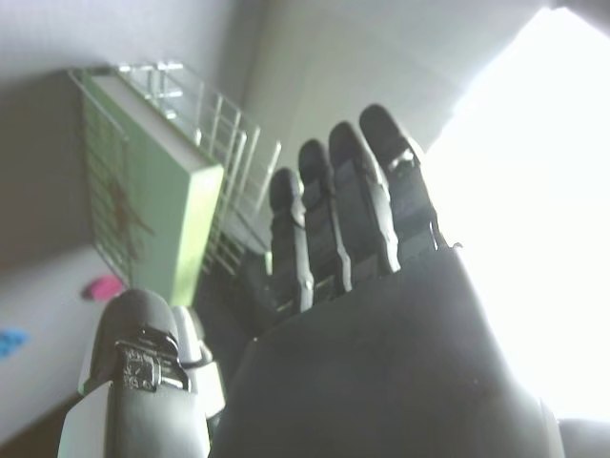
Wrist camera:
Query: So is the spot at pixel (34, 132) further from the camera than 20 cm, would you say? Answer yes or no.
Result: Yes
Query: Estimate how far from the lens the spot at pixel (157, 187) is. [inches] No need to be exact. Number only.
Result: 10
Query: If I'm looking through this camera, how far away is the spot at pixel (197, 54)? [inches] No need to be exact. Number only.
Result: 13
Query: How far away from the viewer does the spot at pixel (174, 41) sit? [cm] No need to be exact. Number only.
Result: 29
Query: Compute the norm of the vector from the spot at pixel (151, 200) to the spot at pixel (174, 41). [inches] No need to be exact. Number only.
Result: 6
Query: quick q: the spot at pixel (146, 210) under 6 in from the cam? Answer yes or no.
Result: No
